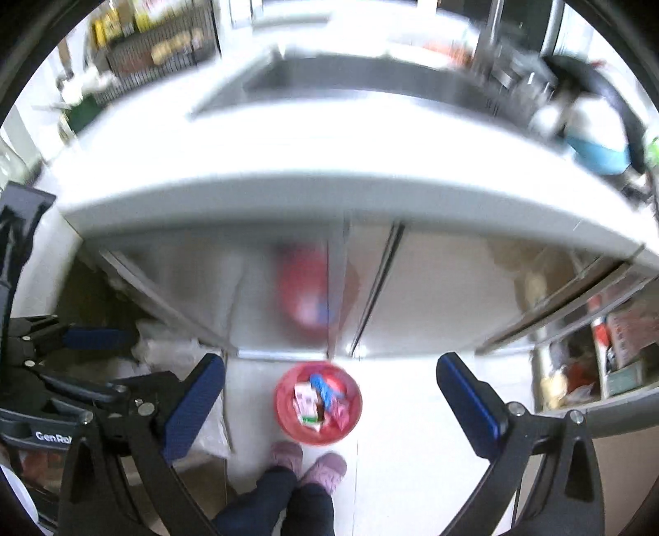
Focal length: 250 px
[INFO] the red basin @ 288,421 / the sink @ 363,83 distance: 0.840 metres
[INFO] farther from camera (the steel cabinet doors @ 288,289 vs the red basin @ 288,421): The red basin
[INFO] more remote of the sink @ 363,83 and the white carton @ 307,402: The white carton
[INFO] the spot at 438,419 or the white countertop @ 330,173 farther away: The spot at 438,419
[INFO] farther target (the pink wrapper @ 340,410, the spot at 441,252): The pink wrapper @ 340,410
